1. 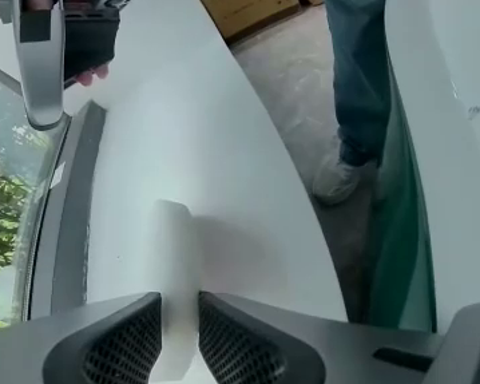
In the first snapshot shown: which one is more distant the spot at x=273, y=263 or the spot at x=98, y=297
The spot at x=98, y=297.

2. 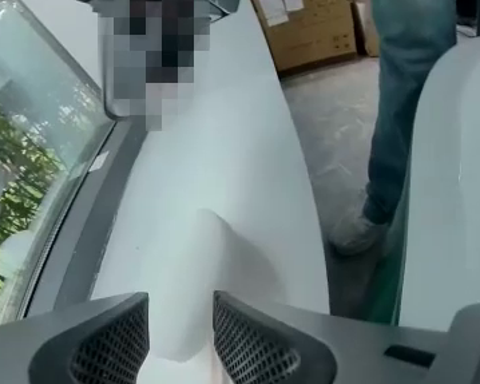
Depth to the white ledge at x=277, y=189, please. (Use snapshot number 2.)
About 24 centimetres.

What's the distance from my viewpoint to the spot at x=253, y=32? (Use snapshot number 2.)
About 35 centimetres.

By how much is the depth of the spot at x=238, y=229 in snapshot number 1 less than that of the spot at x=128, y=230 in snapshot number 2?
8 centimetres.

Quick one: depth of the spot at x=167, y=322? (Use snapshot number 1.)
About 10 centimetres.

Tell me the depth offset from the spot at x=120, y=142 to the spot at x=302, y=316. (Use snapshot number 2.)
About -25 centimetres.

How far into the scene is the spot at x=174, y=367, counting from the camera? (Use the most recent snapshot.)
About 14 centimetres.

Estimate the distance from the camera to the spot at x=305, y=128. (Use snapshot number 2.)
About 88 centimetres.

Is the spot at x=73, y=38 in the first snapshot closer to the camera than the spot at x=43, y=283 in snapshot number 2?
Yep.

